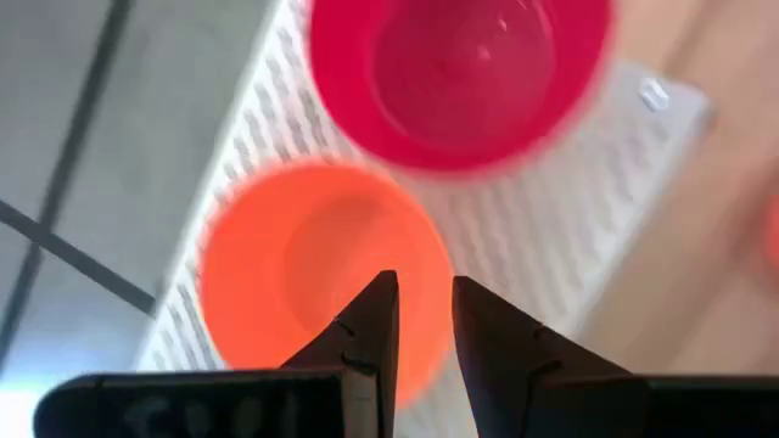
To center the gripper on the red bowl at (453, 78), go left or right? right
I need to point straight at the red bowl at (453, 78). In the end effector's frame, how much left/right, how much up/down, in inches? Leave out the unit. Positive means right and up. (0.8, 2.2)
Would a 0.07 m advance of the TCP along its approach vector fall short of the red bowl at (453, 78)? Yep
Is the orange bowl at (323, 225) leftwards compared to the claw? Yep
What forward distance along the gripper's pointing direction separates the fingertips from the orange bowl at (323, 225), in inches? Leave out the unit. 3.8
